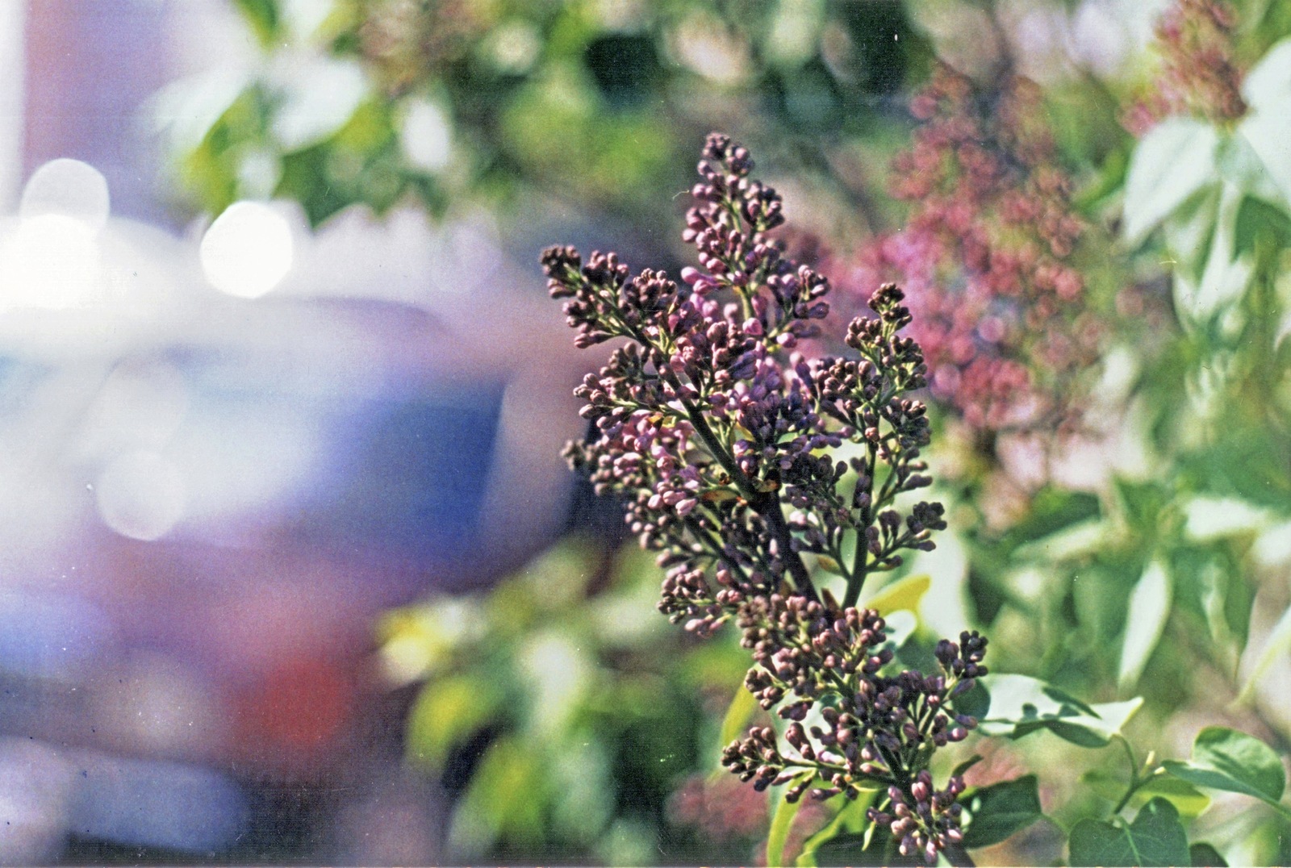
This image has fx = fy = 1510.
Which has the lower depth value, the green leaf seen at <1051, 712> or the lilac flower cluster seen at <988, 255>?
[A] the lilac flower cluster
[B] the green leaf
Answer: [B] the green leaf
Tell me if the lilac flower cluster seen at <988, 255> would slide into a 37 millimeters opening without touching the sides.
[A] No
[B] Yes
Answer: [A] No
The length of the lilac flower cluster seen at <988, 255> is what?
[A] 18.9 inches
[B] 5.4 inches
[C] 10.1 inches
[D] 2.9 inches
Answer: [B] 5.4 inches
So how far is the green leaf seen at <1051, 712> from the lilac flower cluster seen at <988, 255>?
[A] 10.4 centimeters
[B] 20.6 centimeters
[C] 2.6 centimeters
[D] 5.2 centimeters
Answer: [B] 20.6 centimeters
